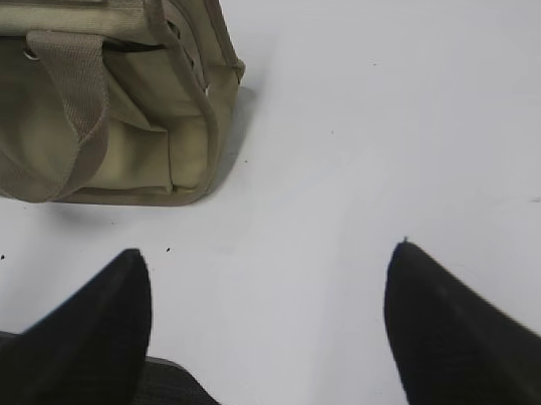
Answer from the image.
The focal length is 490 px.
Operator: Where in the image can you see the bag?
Robot: (x=81, y=82)
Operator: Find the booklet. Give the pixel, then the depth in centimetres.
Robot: not visible
